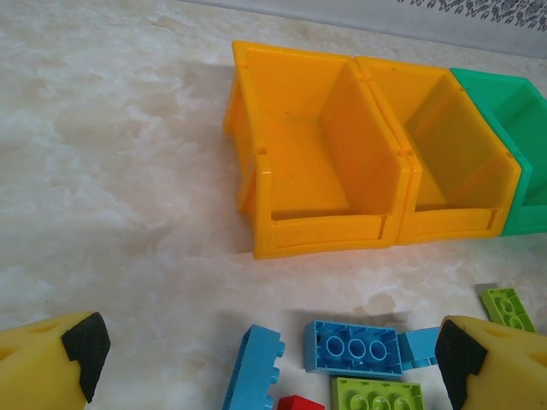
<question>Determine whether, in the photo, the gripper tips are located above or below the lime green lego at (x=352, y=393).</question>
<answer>above</answer>
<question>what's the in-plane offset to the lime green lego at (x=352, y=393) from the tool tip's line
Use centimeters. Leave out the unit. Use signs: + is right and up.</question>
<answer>(+5.6, -13.9)</answer>
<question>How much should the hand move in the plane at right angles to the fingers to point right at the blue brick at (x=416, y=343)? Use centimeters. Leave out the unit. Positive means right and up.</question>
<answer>(+10.2, -11.4)</answer>
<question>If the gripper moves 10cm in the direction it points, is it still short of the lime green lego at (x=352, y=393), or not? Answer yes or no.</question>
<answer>no</answer>
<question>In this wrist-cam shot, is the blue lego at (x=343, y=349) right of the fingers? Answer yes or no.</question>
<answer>yes</answer>
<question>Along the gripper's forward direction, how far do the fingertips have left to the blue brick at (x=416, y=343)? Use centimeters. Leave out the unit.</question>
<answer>9.8</answer>
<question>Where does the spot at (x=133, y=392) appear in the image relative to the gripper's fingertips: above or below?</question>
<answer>below</answer>
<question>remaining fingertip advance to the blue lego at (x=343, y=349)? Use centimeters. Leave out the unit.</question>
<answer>9.2</answer>
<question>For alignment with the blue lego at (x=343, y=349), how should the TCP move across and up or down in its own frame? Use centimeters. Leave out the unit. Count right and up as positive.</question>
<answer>(+4.9, -11.3)</answer>
